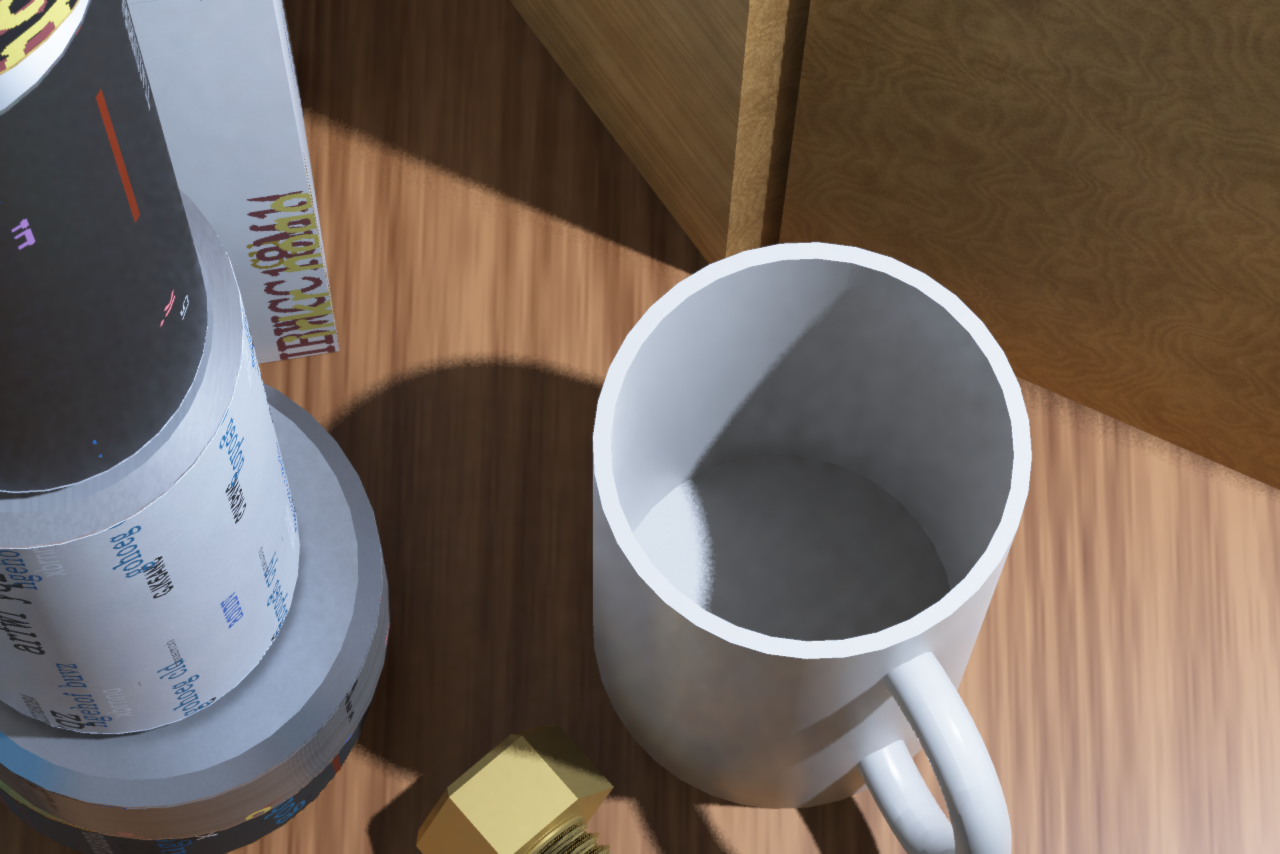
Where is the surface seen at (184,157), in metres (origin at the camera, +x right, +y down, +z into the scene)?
(-0.080, -0.047, 0.648)

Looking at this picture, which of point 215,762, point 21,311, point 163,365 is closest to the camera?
point 21,311

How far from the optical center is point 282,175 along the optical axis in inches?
26.10

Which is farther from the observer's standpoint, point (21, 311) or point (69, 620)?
point (69, 620)

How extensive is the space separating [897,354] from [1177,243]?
54 mm

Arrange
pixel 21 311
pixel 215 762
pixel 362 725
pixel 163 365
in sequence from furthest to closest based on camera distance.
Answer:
1. pixel 362 725
2. pixel 215 762
3. pixel 163 365
4. pixel 21 311

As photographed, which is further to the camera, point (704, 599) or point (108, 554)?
point (704, 599)

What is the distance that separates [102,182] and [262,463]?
14.0 centimetres

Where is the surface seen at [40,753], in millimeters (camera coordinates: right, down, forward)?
(-106, 58, 654)

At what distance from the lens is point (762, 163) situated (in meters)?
0.71

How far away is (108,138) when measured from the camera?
453 millimetres

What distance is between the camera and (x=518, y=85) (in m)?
0.77

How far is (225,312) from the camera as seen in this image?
21.78 inches

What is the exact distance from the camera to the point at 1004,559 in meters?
0.64

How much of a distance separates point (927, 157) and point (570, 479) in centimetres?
11.4

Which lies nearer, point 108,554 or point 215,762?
point 108,554

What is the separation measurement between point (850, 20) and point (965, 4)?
0.100ft

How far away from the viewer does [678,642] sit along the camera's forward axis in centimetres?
63.7

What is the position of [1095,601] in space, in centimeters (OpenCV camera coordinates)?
(9.1, 3.5, 73.9)

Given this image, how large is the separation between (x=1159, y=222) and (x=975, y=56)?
2.06 inches

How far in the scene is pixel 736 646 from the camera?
2.032 feet

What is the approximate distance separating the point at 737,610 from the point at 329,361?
0.10m

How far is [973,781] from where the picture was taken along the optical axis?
0.63 metres
